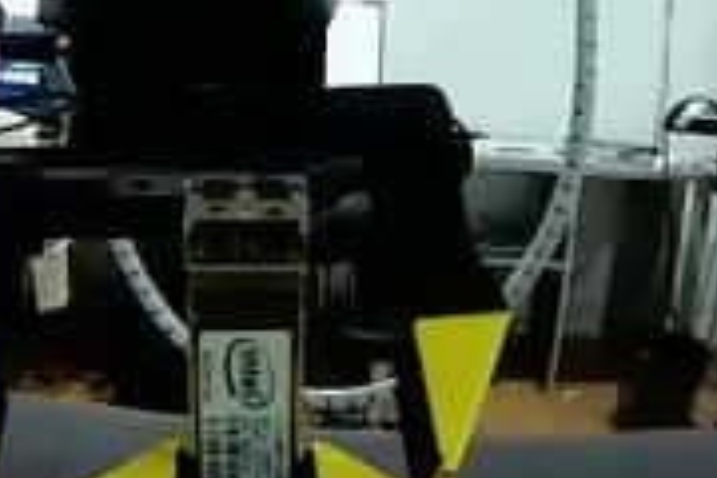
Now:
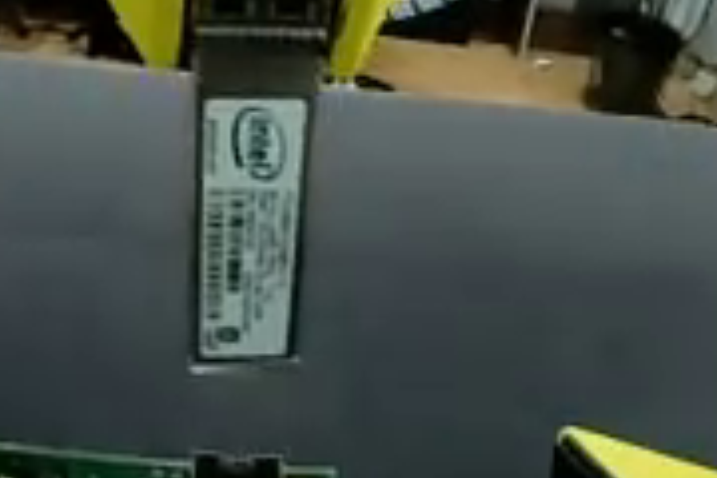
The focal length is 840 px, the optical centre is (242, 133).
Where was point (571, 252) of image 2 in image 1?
out of view
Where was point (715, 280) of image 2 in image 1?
out of view
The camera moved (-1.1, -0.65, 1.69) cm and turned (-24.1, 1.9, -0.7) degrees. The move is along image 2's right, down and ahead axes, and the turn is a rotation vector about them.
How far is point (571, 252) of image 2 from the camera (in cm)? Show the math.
Same point in image 1: out of view, so can't triangulate
Depth ≈ 45.1 cm
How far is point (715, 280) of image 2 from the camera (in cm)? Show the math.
Same point in image 1: out of view, so can't triangulate
Depth ≈ 43.5 cm
